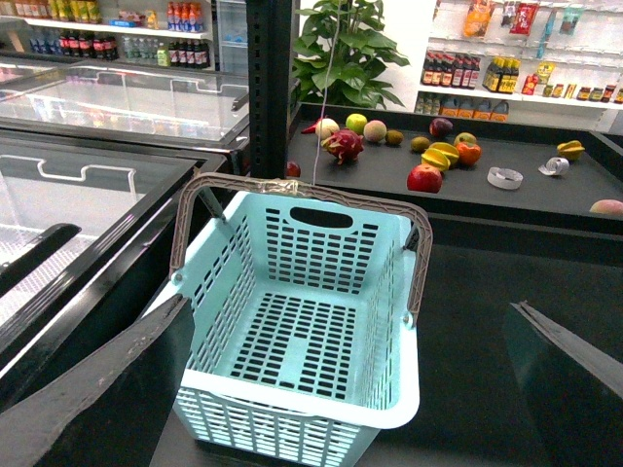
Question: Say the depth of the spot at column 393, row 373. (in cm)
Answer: About 39.5 cm from the camera.

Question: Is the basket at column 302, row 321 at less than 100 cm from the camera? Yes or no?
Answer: yes

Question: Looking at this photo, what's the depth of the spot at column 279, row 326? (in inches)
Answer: The camera is 25.9 in from the spot at column 279, row 326.

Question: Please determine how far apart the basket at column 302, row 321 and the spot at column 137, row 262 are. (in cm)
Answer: I'd say 28.3 cm.

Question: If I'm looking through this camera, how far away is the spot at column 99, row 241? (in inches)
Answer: 23.7 in from the camera.

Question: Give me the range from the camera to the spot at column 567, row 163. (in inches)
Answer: 51.3 in, roughly.

